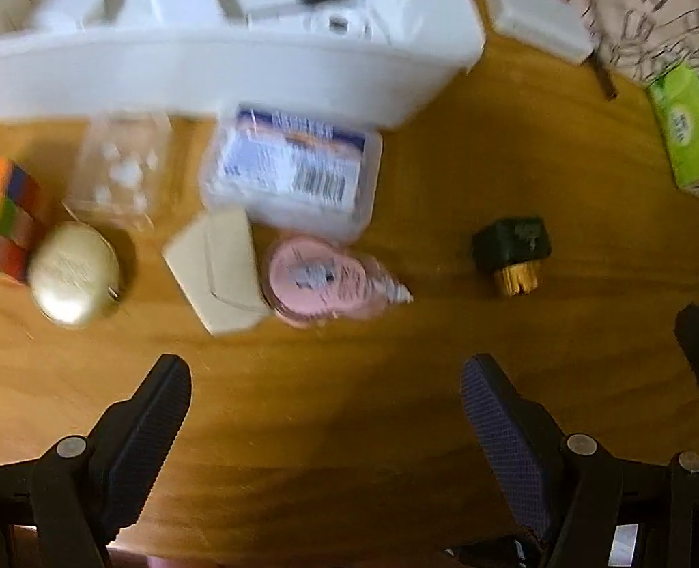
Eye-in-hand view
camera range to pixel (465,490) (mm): 224
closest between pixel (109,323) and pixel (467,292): pixel (109,323)
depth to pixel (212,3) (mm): 212
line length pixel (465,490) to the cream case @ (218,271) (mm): 189
